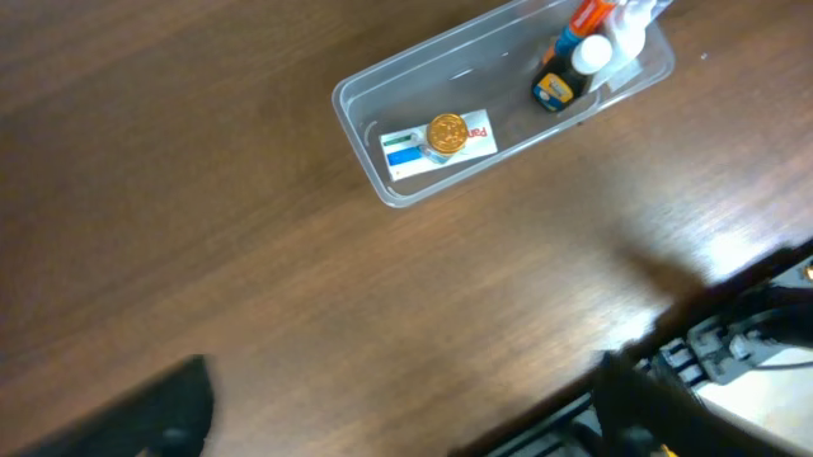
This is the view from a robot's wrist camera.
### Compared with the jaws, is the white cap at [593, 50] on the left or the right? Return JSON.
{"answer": "right"}

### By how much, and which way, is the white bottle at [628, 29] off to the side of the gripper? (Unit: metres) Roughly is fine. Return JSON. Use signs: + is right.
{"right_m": 0.21}

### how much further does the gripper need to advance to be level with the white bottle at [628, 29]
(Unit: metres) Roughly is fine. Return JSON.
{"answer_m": 0.37}

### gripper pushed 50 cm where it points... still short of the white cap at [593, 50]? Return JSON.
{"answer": false}

